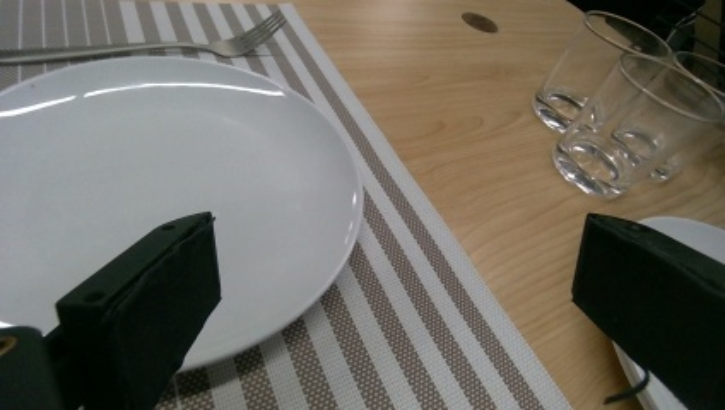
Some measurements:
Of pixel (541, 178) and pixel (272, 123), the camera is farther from pixel (541, 178).
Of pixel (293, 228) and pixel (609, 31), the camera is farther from pixel (609, 31).
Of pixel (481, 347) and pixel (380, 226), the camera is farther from pixel (380, 226).
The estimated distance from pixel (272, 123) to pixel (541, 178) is 0.207 m.
